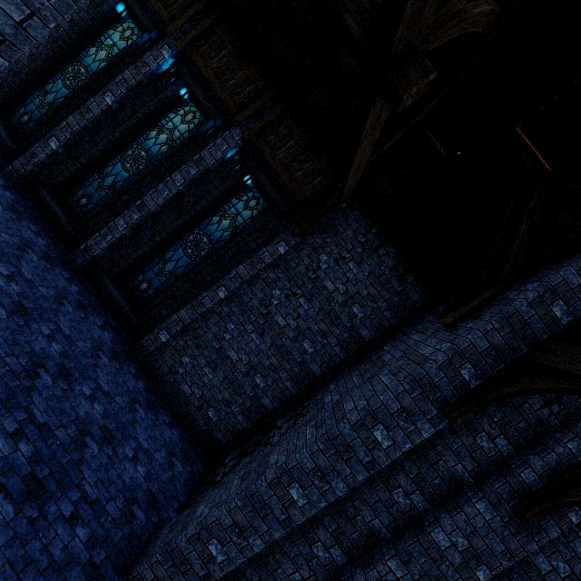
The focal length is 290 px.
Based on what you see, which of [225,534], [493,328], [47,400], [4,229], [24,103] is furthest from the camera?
[24,103]

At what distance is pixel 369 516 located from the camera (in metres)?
4.42

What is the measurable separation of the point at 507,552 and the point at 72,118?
12691 millimetres

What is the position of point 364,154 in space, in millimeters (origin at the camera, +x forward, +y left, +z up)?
(4754, -1211, 2221)

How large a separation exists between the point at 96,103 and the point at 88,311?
218 inches

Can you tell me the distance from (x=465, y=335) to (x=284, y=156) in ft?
19.3

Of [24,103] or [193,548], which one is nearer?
[193,548]

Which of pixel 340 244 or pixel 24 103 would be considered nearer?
pixel 340 244

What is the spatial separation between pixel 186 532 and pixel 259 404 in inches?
133

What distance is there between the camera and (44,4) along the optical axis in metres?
3.13

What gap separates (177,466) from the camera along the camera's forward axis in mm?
6641

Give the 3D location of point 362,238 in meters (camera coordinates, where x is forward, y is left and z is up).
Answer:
(7.37, -1.83, 1.32)

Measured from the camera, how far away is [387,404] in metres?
4.11

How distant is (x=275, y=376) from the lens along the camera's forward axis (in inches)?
297

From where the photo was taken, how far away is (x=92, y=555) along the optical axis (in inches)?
166

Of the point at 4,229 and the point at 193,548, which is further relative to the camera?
the point at 4,229

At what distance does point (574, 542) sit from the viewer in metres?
4.22

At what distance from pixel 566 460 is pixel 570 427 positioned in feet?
1.52

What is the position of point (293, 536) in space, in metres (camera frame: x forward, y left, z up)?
(4.50, -0.05, -3.80)

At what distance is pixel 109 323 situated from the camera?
772cm

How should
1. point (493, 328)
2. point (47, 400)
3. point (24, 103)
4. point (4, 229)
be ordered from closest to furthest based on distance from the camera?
point (493, 328)
point (47, 400)
point (4, 229)
point (24, 103)

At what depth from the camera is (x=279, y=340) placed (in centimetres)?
752

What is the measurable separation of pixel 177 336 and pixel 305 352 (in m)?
3.41
